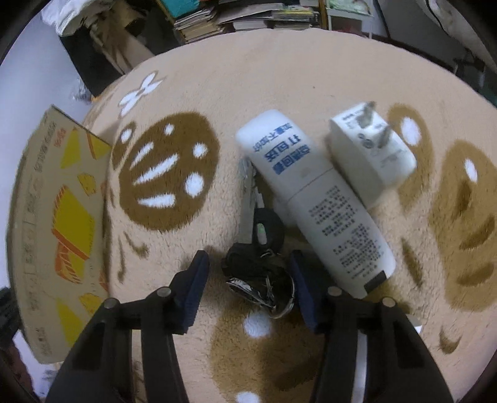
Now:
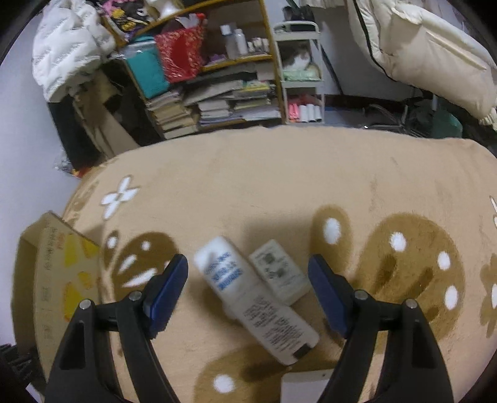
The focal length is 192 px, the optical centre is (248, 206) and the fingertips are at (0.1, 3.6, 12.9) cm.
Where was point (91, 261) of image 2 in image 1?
[98, 162]
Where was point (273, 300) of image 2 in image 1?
[350, 196]
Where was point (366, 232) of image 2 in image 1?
[444, 146]
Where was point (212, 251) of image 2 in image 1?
[265, 123]
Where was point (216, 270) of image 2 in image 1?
[272, 145]
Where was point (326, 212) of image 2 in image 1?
[402, 111]
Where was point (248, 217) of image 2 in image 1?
[309, 97]
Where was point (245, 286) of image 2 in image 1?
[313, 171]
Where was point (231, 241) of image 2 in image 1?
[289, 116]
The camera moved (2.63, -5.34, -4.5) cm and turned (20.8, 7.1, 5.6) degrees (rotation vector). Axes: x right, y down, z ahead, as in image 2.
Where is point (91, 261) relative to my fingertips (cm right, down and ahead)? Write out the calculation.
Same point in image 1: (98, 162)
Lens distortion: too large to triangulate
Depth by eye ≈ 19.6 cm
Right of the camera ≈ -22.4 cm
Down from the camera ≈ 7.9 cm
Offset = (right, down, depth) - fingertips = (-22.4, 7.9, 19.6) - (0.1, 3.6, 12.9) = (-22.5, 4.3, 6.7) cm
Would the fingertips close on that exact spot? no
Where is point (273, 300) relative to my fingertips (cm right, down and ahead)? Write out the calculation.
Same point in image 1: (350, 196)
Lens distortion: too large to triangulate
Depth by eye ≈ 14.4 cm
Right of the camera ≈ 2.1 cm
Down from the camera ≈ 7.8 cm
Offset = (right, down, depth) - fingertips = (2.1, 7.8, 14.4) - (0.1, 3.6, 12.9) = (2.0, 4.2, 1.5) cm
Would the fingertips close on that exact spot? no
